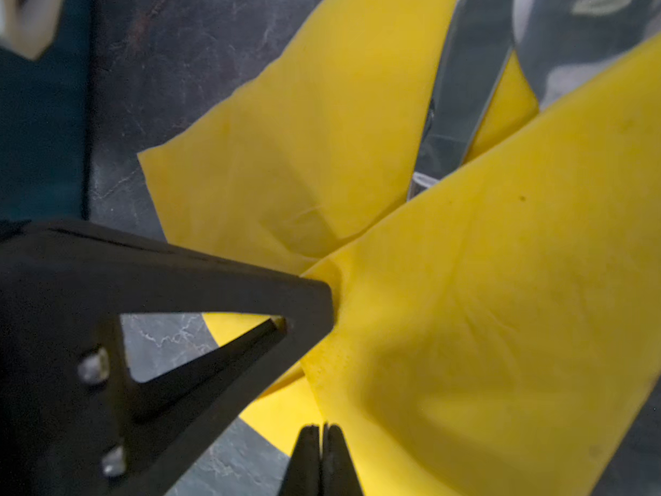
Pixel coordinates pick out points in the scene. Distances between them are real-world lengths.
point-to-point distance point column 64, row 434–point column 112, row 270: 1.2 inches
point column 64, row 434 vs point column 198, row 175 nearer camera: Point column 64, row 434
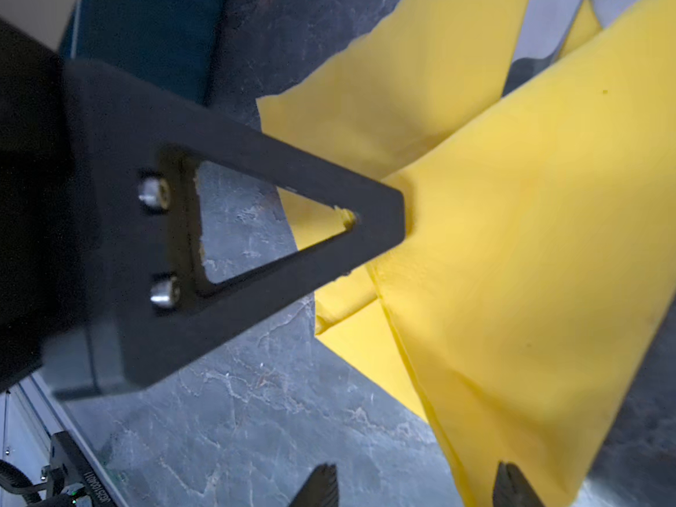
point-to-point distance point column 628, row 486–point column 209, row 157: 5.4 inches
point column 197, row 70 vs point column 209, row 157 nearer camera: Point column 209, row 157
